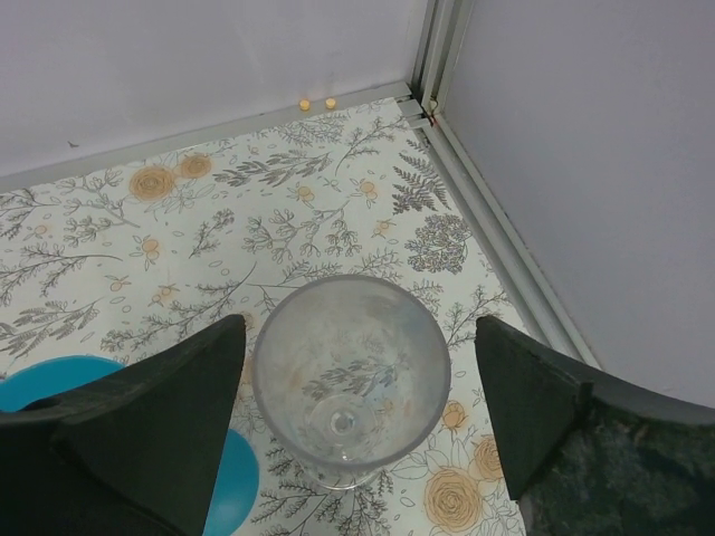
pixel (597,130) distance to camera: 30.6cm
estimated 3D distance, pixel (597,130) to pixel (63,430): 34.4cm
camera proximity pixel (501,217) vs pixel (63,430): pixel (63,430)
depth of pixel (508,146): 40.0cm
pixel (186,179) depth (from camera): 39.8cm
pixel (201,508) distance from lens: 11.2cm
